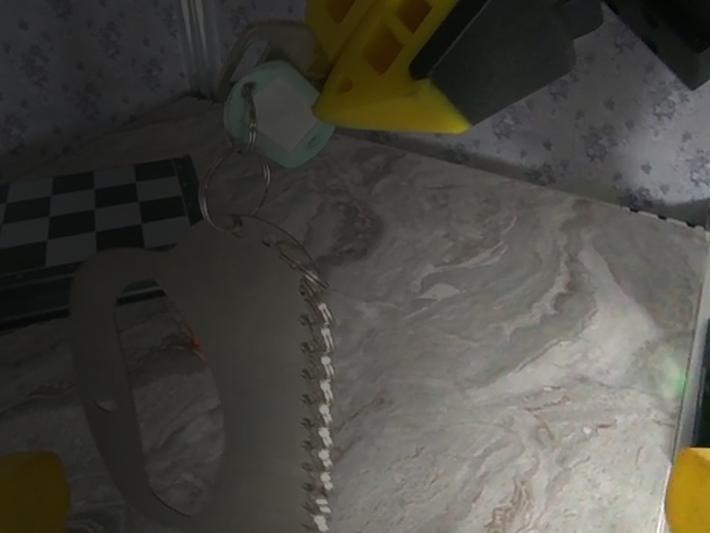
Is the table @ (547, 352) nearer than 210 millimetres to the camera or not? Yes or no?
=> No
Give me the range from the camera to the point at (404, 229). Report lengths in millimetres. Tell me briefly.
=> Roughly 605 millimetres from the viewpoint.
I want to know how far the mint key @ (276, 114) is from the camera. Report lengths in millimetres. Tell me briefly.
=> Looks like 143 millimetres.
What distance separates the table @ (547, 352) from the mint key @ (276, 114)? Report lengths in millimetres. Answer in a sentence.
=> The distance is about 380 millimetres.
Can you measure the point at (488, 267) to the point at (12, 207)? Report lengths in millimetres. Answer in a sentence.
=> My estimate is 447 millimetres.
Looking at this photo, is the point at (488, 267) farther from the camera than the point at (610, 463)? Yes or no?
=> Yes
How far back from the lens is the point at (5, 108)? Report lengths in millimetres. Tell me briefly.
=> Close to 686 millimetres.
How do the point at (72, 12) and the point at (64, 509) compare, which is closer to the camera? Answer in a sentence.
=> The nearer one is the point at (64, 509).
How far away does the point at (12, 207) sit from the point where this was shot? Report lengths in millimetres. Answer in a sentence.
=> It's 556 millimetres away.
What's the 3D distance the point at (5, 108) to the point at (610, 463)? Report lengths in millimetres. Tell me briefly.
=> ~717 millimetres
